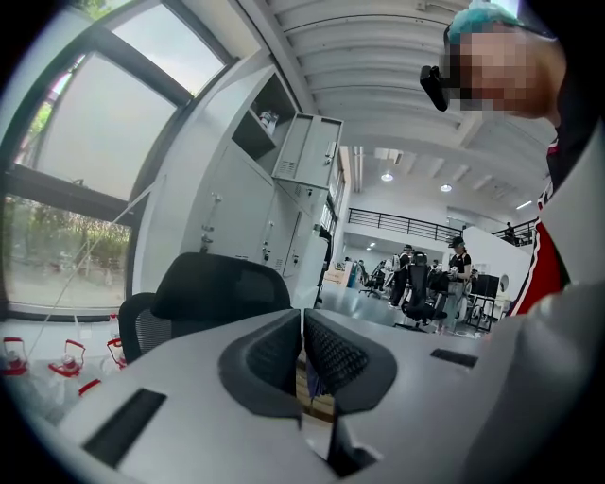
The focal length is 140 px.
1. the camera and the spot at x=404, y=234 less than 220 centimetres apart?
No.
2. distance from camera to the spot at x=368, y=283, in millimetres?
I'd estimate 4116 millimetres.
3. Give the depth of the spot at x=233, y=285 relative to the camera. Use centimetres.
Close to 36.0 centimetres.
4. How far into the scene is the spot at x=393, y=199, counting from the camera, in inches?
The spot at x=393, y=199 sits about 214.9 inches away.
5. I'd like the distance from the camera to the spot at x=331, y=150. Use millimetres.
About 621 millimetres.
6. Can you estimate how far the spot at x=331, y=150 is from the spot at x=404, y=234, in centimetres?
Estimated: 626.4 centimetres.
